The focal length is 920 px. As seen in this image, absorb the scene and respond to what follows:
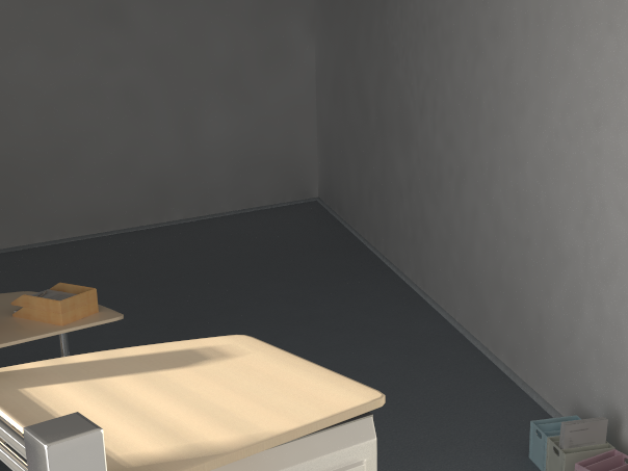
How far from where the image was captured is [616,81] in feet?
13.2

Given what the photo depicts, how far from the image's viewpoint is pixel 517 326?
5258 mm

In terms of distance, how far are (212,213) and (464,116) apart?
457 centimetres

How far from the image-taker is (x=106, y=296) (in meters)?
7.18

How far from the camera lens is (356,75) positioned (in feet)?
28.4

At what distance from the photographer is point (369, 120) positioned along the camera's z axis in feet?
27.2

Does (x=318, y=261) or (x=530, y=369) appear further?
(x=318, y=261)

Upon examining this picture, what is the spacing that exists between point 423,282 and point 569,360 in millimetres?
2441

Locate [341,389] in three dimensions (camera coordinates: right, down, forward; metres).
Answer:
(0.04, 0.25, 1.48)

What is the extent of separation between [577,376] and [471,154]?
1814mm

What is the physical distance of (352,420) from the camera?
175 cm

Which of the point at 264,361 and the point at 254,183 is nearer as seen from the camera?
the point at 264,361

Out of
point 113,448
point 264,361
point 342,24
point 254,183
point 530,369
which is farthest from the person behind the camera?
point 254,183

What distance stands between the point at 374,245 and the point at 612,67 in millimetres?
4502

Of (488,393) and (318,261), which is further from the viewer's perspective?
(318,261)

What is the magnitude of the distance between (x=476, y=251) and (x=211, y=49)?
4779mm

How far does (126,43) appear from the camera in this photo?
907cm

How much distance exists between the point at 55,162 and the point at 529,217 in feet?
17.3

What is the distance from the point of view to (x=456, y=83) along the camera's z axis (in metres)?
6.02

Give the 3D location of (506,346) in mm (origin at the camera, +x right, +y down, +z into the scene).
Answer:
(1155, 666, 5433)

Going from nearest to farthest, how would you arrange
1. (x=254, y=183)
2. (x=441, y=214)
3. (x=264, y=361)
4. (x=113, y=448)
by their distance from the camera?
(x=113, y=448)
(x=264, y=361)
(x=441, y=214)
(x=254, y=183)

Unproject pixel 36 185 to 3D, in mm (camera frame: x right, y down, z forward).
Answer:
(-2538, -451, 8753)

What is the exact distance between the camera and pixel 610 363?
419 centimetres
